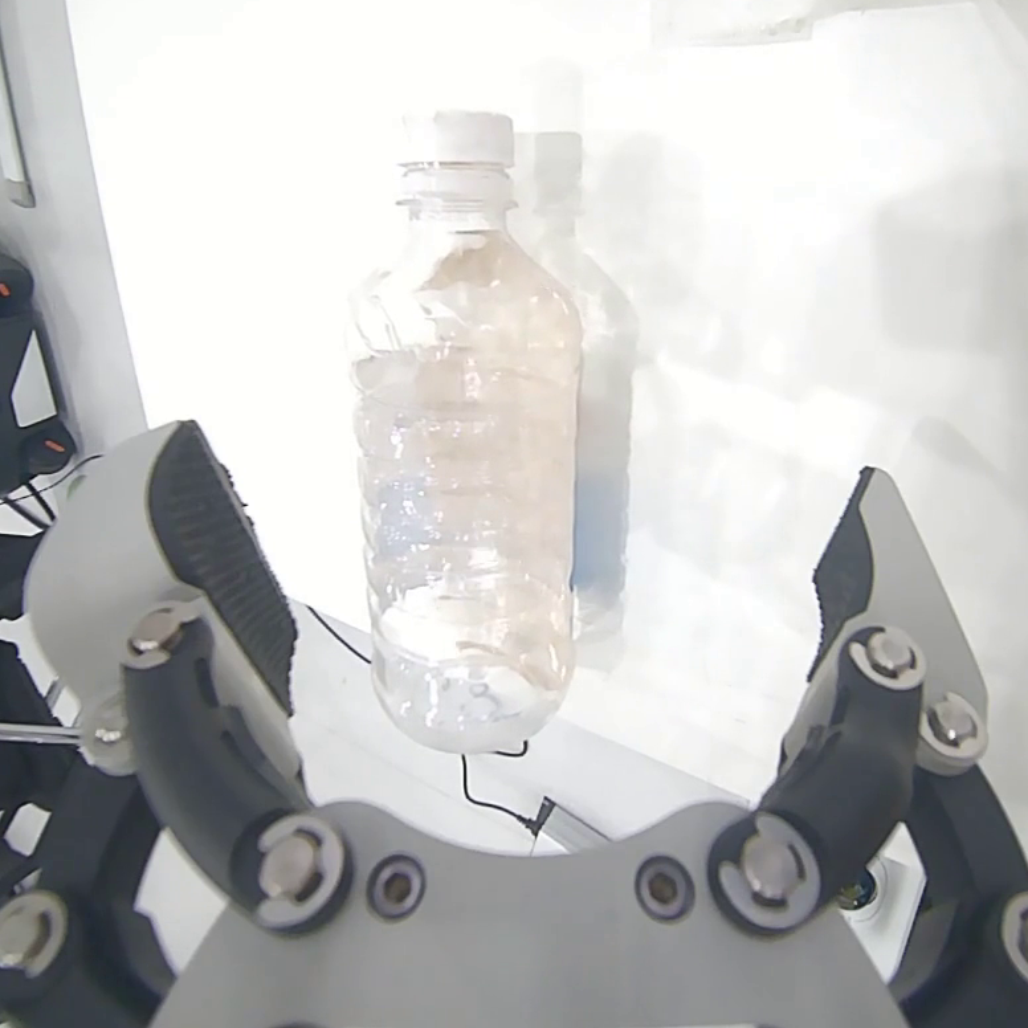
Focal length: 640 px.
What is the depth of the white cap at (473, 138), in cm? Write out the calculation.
Real size: about 2.6 cm
Edge pixels: (406, 137), (513, 140)
Size in the image = sqrt((513 - 406)^2 + (140 - 137)^2) = 107 px
Depth = focal length * real size / size in the image = 640 * 2.6 / 107 = 15.6 cm
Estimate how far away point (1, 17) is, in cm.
125.0
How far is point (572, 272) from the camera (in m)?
0.19
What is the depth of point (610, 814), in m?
1.15
